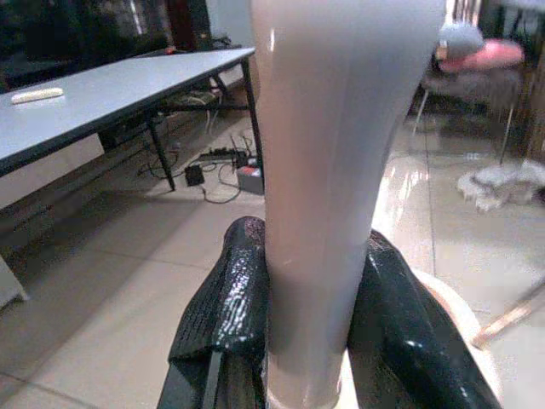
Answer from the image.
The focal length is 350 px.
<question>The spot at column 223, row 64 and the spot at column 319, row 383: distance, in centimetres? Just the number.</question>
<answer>109.6</answer>
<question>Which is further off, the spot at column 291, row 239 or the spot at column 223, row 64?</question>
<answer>spot at column 223, row 64</answer>
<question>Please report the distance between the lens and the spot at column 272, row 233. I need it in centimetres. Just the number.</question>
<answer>6.6</answer>
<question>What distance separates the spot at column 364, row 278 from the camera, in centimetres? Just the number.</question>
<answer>7.7</answer>
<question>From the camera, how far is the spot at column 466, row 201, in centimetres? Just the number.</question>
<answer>134.7</answer>
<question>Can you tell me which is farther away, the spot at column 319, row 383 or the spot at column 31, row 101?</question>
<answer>spot at column 31, row 101</answer>
